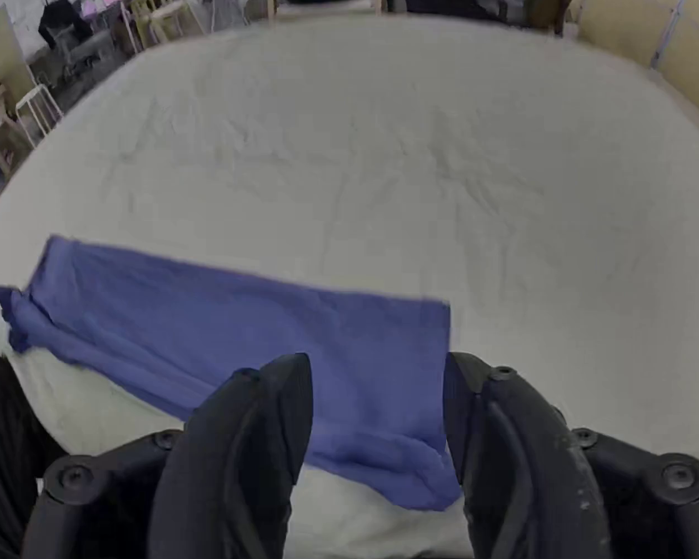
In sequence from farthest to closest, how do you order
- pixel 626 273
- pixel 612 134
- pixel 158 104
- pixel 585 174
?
pixel 158 104
pixel 612 134
pixel 585 174
pixel 626 273

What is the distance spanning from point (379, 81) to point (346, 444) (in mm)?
554

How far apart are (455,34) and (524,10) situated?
1.843ft

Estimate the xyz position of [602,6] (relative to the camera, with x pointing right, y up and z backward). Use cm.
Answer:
(153.7, 160.7, -95.9)

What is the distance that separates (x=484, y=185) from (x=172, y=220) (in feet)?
1.314

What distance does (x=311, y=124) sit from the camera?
17.24 inches

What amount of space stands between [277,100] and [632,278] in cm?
60.2

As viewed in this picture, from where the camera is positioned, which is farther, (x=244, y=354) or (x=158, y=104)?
(x=158, y=104)

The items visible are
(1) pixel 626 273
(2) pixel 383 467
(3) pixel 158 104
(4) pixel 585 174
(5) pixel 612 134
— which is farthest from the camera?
(3) pixel 158 104

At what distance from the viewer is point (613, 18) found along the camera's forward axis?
0.902m

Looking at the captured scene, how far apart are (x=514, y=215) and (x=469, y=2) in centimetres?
120.0

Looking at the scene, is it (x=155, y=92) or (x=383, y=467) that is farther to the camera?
(x=155, y=92)

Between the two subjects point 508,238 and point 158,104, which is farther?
point 158,104

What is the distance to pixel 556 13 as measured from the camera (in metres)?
0.742

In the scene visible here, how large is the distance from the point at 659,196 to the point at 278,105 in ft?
2.124

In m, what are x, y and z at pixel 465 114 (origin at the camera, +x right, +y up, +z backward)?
(0.179, 0.253, -0.417)

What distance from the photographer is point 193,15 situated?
91.73 inches

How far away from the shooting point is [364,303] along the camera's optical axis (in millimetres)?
286

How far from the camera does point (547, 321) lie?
0.257 m

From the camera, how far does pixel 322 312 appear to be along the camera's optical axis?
28.6 cm

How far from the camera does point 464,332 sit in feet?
0.874

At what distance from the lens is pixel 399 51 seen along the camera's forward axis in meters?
0.562

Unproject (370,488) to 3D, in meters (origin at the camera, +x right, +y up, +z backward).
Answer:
(0.011, -0.165, -0.215)
